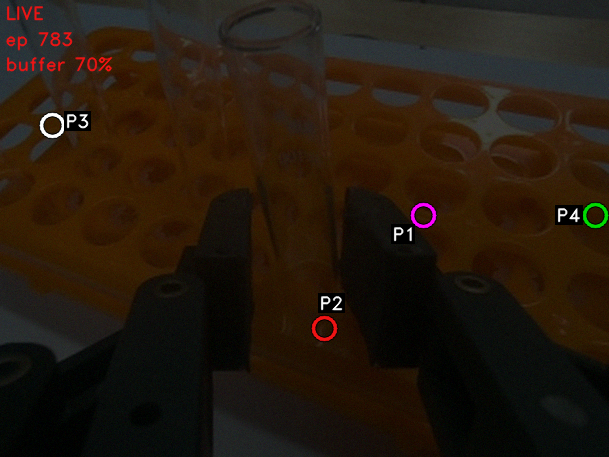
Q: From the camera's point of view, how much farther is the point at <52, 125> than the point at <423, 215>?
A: about 3.2 cm
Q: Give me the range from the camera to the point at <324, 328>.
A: about 10.6 cm
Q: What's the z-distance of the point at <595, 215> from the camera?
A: about 12.6 cm
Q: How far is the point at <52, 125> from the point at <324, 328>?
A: about 13.5 cm
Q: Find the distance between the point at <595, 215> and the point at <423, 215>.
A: about 4.9 cm
